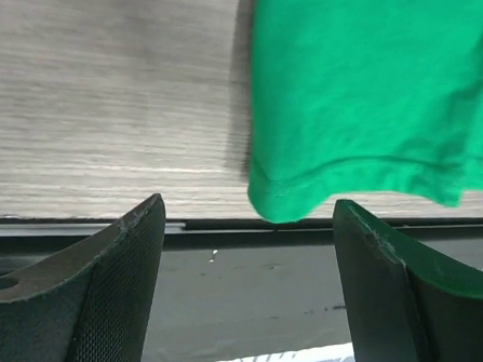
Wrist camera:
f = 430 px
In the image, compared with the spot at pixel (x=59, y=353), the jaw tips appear higher.
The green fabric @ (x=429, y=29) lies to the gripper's right.
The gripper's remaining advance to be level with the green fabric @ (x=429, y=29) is 8.0 centimeters.
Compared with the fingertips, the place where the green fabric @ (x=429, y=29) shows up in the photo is higher.
